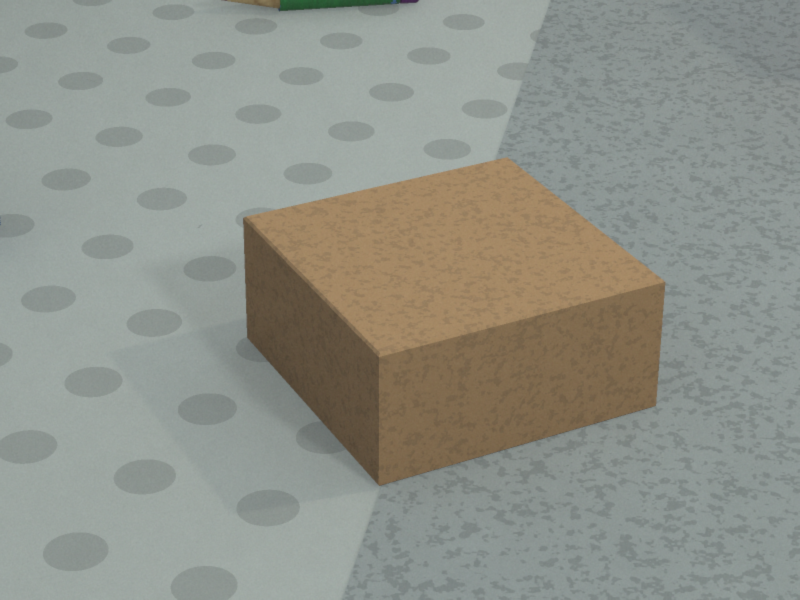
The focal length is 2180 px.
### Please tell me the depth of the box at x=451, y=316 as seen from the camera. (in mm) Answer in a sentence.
The photo places the box at x=451, y=316 at a depth of 674 mm.

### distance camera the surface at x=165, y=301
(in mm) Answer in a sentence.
From where the picture was taken, the surface at x=165, y=301 is about 780 mm away.

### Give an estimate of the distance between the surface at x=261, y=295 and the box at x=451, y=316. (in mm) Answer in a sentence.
The segment joining the surface at x=261, y=295 and the box at x=451, y=316 has a length of 86 mm.

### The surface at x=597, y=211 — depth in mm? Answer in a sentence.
Looking through the camera, the surface at x=597, y=211 is about 842 mm away.

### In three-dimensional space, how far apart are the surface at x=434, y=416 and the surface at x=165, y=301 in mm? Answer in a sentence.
The distance separating the surface at x=434, y=416 and the surface at x=165, y=301 is roughly 146 mm.

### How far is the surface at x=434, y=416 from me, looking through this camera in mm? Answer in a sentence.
The camera sees the surface at x=434, y=416 at a depth of 675 mm.

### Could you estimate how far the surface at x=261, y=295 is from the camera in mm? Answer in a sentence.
From the lens, the surface at x=261, y=295 is about 733 mm away.

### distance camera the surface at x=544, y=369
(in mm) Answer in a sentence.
The z-distance from the camera to the surface at x=544, y=369 is 688 mm.

